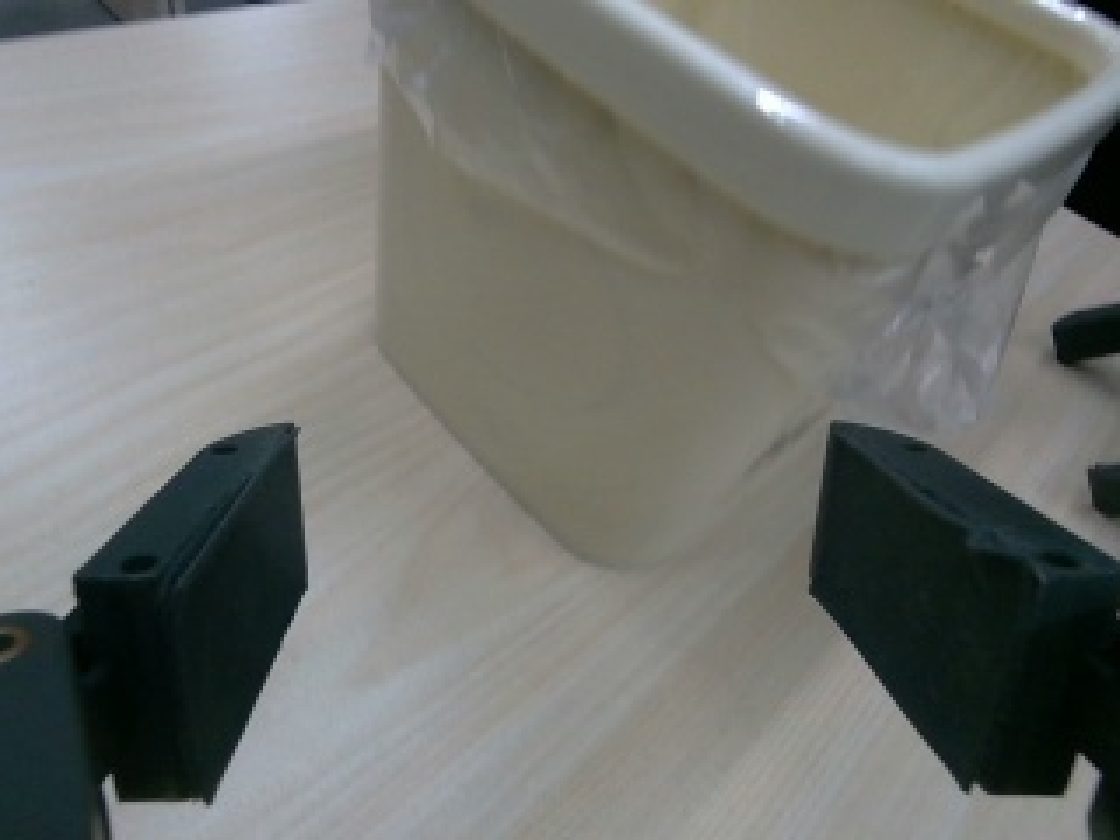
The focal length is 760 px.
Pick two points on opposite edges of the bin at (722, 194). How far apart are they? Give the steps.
True span ~ 18.7 cm
Opposite edges: (379, 283), (1023, 283)
Span in pixels = 1023 - 379 = 644 px
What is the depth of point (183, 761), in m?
0.069
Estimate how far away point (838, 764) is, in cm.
21.0
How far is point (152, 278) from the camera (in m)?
0.279
